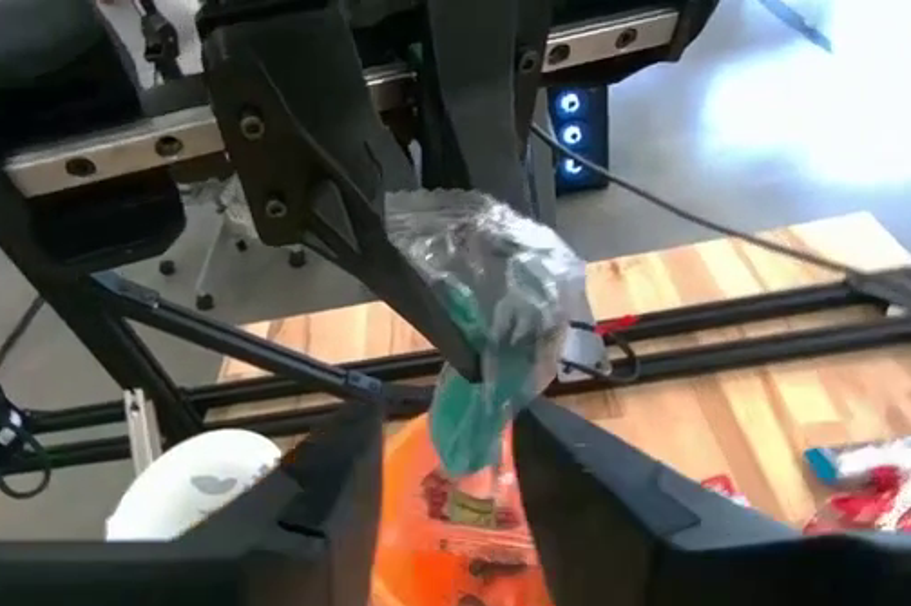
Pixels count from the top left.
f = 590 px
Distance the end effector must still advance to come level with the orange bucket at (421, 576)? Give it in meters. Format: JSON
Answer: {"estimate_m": 0.250}
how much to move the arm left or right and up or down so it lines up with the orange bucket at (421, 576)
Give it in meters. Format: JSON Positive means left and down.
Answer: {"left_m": 0.001, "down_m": 0.279}
